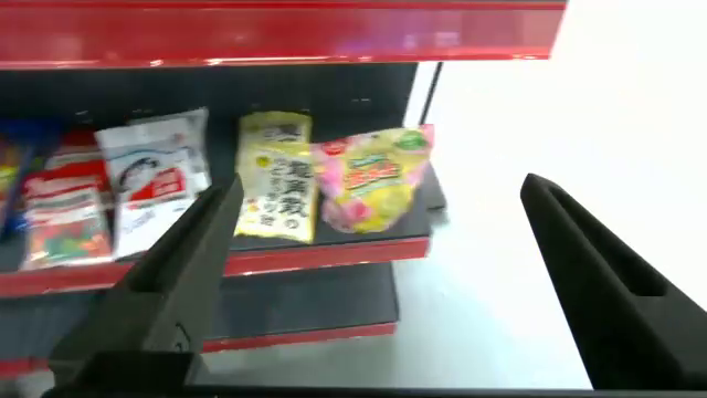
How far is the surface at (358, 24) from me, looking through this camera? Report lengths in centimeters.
Around 25cm.
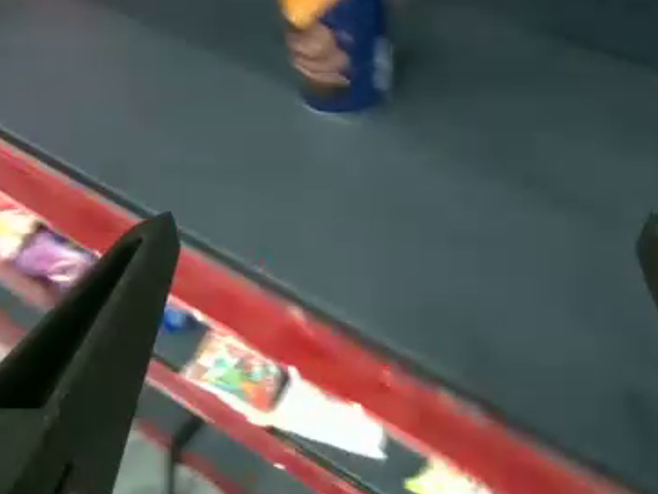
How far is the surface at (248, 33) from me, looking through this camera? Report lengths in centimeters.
Around 47cm.
